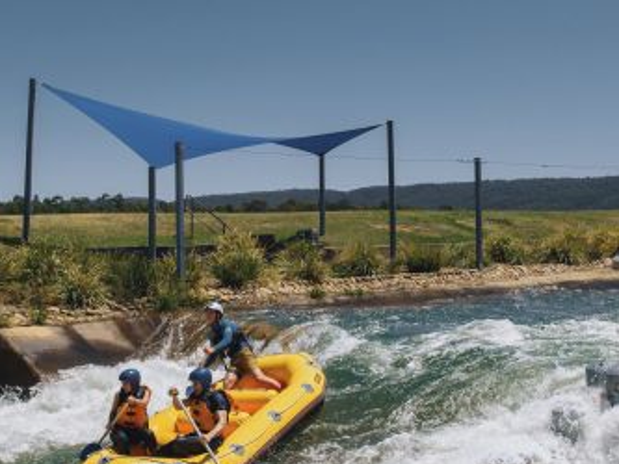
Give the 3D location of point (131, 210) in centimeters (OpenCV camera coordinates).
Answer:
(-693, -84, 3610)

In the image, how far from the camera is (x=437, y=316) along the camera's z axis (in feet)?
53.4

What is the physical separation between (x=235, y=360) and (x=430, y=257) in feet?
34.5

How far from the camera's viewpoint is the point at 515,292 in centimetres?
1919

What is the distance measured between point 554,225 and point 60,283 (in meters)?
20.9

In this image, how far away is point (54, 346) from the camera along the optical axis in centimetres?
1265

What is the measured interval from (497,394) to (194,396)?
11.5 feet

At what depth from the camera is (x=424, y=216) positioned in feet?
106

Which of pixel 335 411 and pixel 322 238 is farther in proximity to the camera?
pixel 322 238

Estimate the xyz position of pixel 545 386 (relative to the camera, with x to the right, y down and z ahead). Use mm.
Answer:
(2464, 1641, 10156)

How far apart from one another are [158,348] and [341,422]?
4347 millimetres

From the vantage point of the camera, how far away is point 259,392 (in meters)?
10.1

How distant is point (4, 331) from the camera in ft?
41.4

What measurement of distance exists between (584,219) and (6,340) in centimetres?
2645

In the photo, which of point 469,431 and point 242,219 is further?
point 242,219

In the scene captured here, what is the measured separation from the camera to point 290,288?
706 inches

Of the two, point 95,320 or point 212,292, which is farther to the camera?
point 212,292

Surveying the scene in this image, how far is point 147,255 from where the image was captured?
61.8 feet

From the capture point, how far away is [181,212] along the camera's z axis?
16065mm

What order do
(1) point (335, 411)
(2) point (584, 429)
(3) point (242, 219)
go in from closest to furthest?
(2) point (584, 429) → (1) point (335, 411) → (3) point (242, 219)

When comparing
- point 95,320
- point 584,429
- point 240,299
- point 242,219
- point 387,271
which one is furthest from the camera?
point 242,219

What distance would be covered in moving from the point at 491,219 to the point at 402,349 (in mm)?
19968

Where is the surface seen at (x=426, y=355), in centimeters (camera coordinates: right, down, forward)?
(155, 165, 1270)
